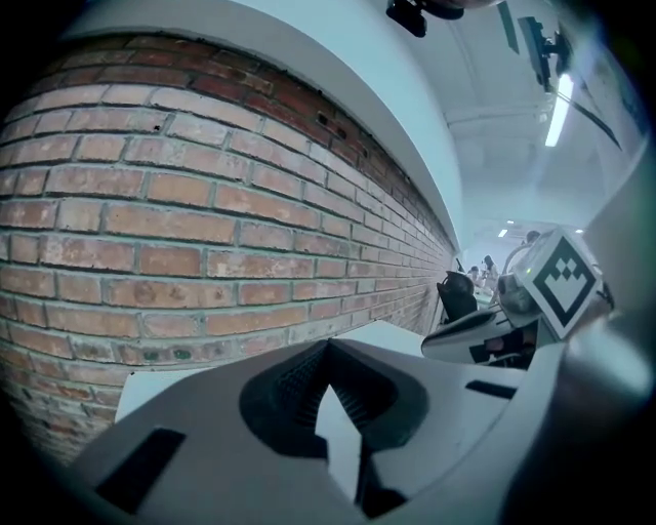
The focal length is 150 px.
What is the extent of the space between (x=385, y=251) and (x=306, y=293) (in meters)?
0.401

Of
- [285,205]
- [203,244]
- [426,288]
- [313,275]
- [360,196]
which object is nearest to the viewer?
[203,244]

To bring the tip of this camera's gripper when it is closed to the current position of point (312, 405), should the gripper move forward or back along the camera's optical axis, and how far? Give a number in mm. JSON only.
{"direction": "back", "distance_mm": 34}

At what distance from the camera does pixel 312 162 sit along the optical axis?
0.340 meters

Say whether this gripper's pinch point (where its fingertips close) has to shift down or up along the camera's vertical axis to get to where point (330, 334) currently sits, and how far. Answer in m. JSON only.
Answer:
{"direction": "down", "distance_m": 0.167}

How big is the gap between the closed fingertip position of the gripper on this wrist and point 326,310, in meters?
0.332

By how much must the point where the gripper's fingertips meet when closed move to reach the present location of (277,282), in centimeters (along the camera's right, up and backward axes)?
(-11.5, 1.4, -21.4)

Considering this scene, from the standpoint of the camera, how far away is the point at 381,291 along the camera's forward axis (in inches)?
25.08

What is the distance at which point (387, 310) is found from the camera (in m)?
0.710

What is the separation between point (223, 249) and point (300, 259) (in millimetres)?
166

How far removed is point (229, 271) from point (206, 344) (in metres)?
0.151

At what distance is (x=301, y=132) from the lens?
1.006 feet

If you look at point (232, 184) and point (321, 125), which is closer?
point (232, 184)

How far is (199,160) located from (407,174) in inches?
31.80

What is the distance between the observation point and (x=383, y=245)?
1.969 feet

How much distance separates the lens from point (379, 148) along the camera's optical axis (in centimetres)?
51.8

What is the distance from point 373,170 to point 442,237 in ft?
4.769

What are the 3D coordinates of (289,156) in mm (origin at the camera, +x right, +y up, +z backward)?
(-83, 241, -301)

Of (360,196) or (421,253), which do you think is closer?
(360,196)

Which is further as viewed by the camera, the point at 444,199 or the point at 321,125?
the point at 444,199

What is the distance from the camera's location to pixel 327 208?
39.0cm

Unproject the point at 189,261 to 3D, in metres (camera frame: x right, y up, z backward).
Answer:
(-0.230, 0.004, -0.209)

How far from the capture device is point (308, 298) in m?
0.383

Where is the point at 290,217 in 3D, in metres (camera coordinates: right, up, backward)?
(-0.079, 0.101, -0.327)

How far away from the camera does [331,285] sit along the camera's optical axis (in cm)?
43.4

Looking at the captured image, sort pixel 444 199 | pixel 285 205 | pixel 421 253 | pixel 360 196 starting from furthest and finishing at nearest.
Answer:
pixel 421 253, pixel 444 199, pixel 360 196, pixel 285 205

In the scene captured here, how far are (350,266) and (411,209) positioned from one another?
1.922 feet
